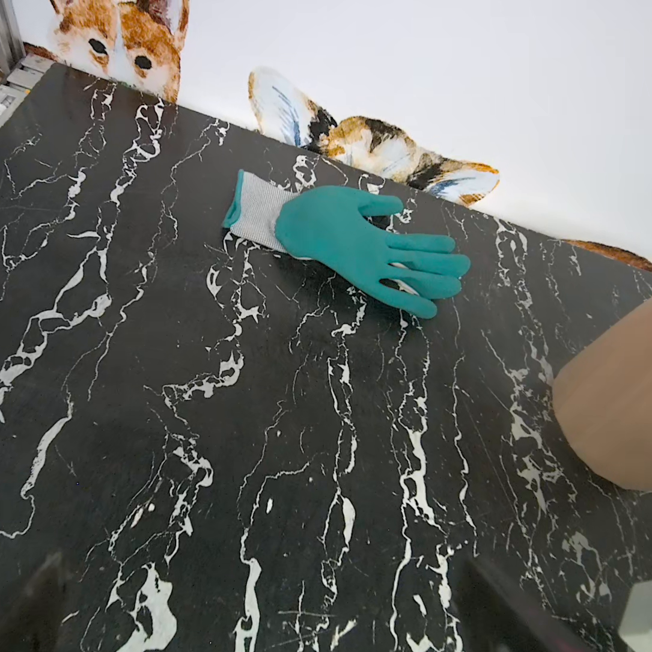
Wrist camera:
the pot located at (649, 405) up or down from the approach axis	down
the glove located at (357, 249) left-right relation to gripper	right
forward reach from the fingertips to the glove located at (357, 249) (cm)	29.0
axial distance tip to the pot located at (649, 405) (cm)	15.8
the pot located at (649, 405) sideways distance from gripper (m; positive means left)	-0.252
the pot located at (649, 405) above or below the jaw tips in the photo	above
